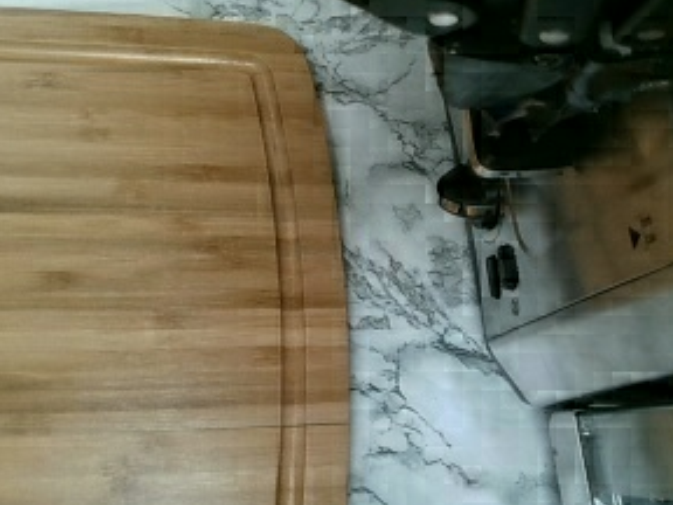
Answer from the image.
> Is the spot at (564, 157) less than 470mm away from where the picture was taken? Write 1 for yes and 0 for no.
1
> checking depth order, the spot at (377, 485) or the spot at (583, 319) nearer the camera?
the spot at (583, 319)
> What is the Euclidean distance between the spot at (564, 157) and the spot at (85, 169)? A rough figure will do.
184mm
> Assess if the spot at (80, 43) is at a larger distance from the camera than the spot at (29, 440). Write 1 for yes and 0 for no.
1
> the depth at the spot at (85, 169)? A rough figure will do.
289mm
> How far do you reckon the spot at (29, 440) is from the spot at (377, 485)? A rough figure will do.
128mm
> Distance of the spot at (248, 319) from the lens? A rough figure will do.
281mm
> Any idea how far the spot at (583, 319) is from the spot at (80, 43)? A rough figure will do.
225mm
